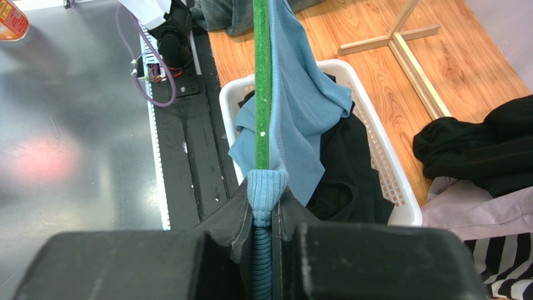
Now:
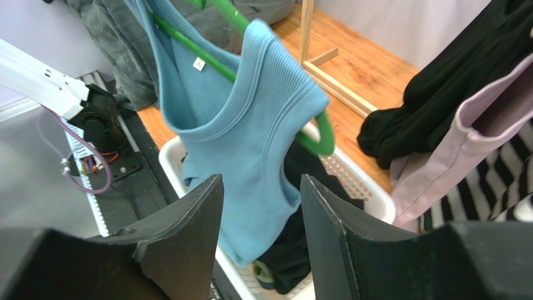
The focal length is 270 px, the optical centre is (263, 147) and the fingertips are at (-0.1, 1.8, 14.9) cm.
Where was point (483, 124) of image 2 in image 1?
out of view
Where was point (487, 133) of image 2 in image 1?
out of view
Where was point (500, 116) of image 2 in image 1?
out of view
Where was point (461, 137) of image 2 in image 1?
[530, 209]
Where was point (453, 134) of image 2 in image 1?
[523, 200]
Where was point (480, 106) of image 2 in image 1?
out of view
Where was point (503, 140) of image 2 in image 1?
out of view
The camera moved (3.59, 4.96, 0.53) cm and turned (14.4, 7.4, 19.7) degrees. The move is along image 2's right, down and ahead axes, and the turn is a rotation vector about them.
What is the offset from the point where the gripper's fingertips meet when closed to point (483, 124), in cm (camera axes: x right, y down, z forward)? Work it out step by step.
In image 1: out of view, so can't triangulate
Depth by eye ≈ 26.9 cm
Right of the camera ≈ 22.2 cm
Down from the camera ≈ -2.4 cm
Offset = (right, down, depth) − fingertips = (22.2, -2.4, 26.9) − (-0.1, 1.8, 14.9) = (22.3, -4.2, 12.0) cm
Between the fingers? no
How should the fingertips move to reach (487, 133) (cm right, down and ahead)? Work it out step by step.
In image 1: out of view, so can't triangulate
Depth by eye ≈ 25.8 cm
Right of the camera ≈ 21.7 cm
Down from the camera ≈ -1.4 cm
Offset = (right, down, depth) − fingertips = (21.7, -1.4, 25.8) − (-0.1, 1.8, 14.9) = (21.8, -3.2, 10.9) cm
Between the fingers? no
